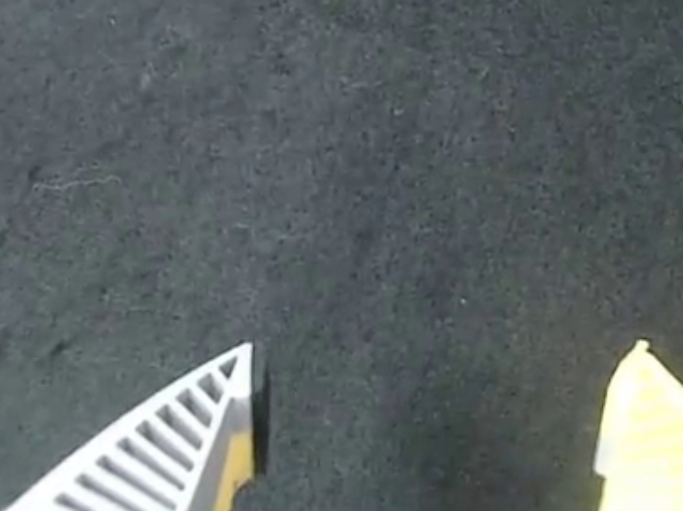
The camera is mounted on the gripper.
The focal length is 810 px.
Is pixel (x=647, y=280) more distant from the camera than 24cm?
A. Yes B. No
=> B. No
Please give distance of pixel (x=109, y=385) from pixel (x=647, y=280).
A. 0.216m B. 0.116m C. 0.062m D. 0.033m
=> B. 0.116m
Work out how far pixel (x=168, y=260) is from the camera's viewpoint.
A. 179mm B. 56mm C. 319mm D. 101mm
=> A. 179mm
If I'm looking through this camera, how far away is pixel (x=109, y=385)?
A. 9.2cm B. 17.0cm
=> B. 17.0cm
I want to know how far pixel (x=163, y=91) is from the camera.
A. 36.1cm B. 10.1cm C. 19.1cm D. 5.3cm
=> C. 19.1cm
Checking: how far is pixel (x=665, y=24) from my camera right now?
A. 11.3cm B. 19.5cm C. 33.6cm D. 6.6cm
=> B. 19.5cm
